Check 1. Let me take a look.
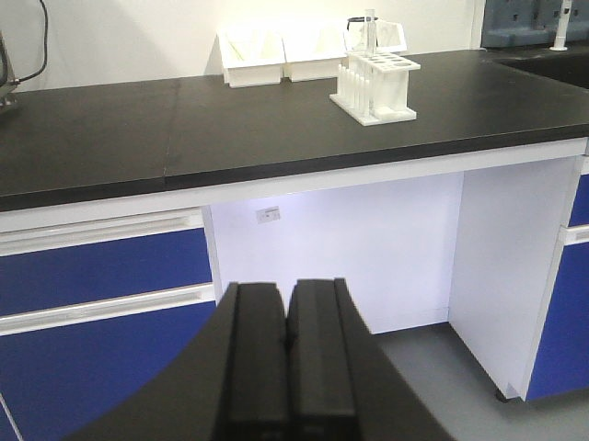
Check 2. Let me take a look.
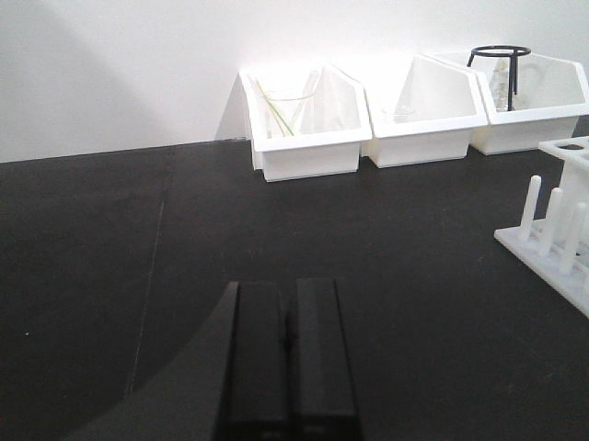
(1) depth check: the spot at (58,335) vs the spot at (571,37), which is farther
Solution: spot at (571,37)
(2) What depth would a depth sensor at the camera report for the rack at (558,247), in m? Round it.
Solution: 0.41
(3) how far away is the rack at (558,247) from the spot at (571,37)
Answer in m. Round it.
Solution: 0.60
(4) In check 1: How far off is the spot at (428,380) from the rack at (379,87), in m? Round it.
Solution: 0.82
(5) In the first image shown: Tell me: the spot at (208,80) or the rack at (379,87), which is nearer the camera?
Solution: rack at (379,87)
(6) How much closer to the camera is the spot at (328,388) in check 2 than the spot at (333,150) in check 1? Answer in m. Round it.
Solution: 0.63
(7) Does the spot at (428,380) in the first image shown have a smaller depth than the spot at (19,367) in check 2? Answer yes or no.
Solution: no
